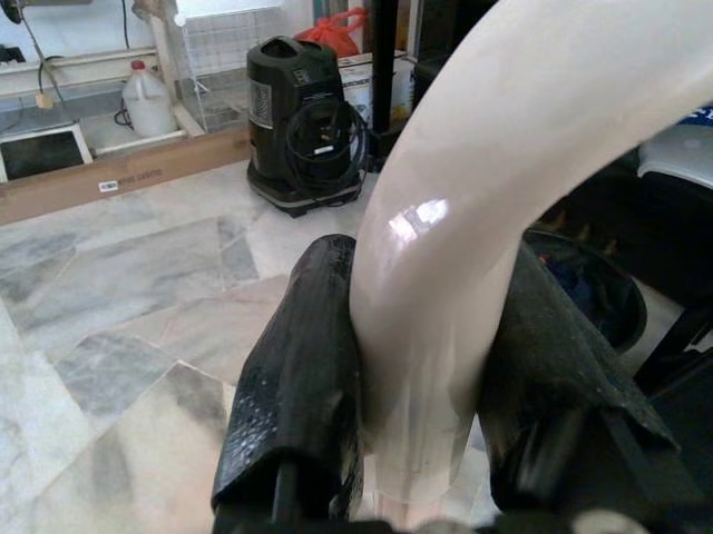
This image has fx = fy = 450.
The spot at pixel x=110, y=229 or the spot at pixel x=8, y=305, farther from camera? spot at pixel x=110, y=229
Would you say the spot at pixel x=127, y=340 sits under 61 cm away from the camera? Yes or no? No.
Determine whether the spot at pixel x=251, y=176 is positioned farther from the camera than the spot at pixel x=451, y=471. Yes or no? Yes.
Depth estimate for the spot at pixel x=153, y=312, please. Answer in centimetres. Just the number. 99.3
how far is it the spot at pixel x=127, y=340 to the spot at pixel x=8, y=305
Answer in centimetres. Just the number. 31.4
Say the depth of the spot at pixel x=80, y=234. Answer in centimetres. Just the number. 118.7
